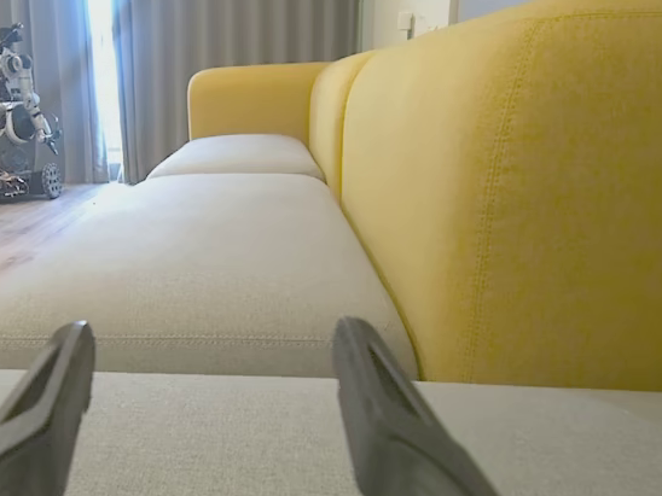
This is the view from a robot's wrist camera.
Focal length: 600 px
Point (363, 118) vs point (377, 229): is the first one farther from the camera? yes
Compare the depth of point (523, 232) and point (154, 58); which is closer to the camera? I'd say point (523, 232).
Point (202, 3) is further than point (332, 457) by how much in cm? The gap is 323.2 centimeters.
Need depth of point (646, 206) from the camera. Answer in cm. Maybe 59.0 centimeters.
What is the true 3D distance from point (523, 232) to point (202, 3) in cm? Roughly 346.5 centimeters in a straight line.
